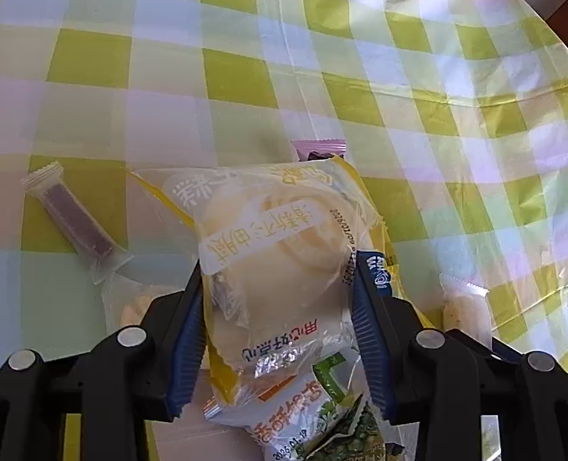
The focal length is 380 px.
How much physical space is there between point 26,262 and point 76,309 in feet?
0.111

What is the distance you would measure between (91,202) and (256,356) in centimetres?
13.3

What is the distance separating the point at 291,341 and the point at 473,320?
226 millimetres

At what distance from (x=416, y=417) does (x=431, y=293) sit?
218mm

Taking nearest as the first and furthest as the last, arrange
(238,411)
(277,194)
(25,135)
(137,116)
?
(277,194) → (238,411) → (25,135) → (137,116)

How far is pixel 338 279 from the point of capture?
0.381ft

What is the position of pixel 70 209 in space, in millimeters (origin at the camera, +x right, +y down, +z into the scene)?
(-103, -7, 163)

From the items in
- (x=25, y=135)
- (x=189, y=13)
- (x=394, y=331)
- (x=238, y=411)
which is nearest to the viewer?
(x=394, y=331)

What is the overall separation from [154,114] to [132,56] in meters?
0.053

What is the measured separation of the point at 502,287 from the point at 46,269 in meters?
0.360

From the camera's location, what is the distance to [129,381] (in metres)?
0.068

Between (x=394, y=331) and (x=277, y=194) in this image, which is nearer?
(x=394, y=331)

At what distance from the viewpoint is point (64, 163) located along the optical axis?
0.180 meters

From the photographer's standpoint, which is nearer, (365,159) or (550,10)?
(365,159)

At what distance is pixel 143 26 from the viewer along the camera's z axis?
24.3 centimetres

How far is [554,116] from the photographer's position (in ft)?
1.206

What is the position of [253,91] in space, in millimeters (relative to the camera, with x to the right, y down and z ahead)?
(-23, -104, 269)

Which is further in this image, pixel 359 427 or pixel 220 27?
pixel 220 27

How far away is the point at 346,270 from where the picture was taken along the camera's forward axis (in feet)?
0.389

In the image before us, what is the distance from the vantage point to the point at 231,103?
25.5 centimetres

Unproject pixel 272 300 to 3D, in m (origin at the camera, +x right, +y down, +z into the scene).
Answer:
(-0.003, 0.020, 0.104)

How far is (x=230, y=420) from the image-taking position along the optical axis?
0.482 feet

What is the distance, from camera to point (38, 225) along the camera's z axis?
160 mm
